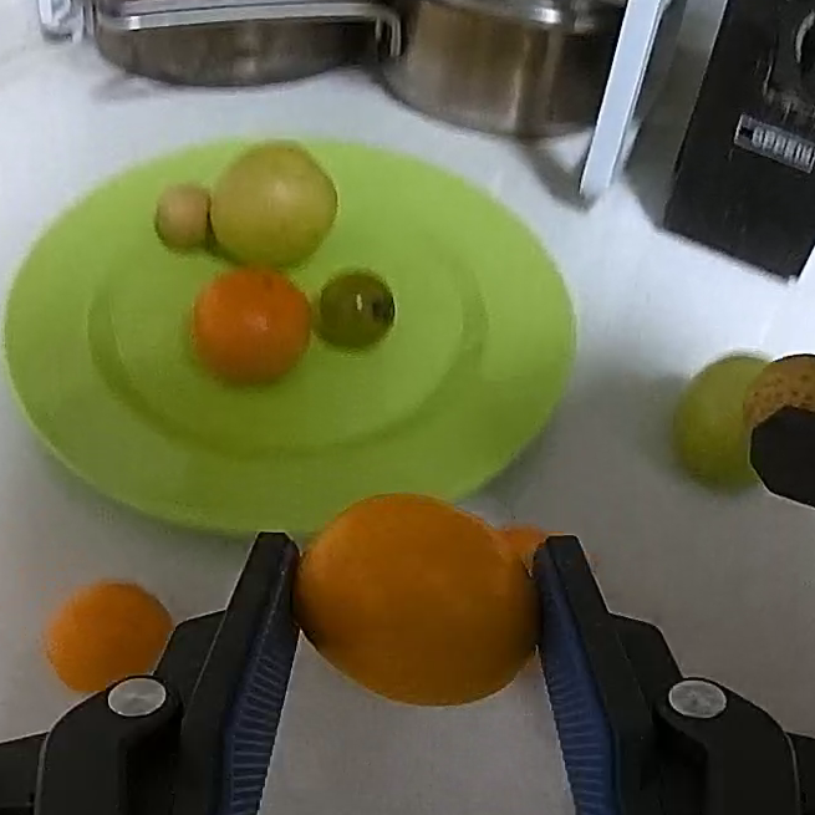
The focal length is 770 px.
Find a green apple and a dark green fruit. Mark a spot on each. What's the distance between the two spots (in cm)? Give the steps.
Green apple: pixel (271, 202), depth ~ 28.8 cm
Dark green fruit: pixel (353, 307), depth ~ 27.2 cm
Gap across the image ~ 5.4 cm
Depth gap = 28.8 - 27.2 = 1.6 cm
Total distance = sqrt(gap across the image**2 + depth gap**2) = sqrt(5.4**2 + 1.6**2) = 5.6 cm
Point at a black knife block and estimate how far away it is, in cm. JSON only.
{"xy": [788, 101], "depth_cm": 31.6}
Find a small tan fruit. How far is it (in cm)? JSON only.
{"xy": [183, 213], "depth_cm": 30.1}
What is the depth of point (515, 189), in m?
0.392
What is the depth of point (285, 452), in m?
0.248
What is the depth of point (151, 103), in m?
0.417
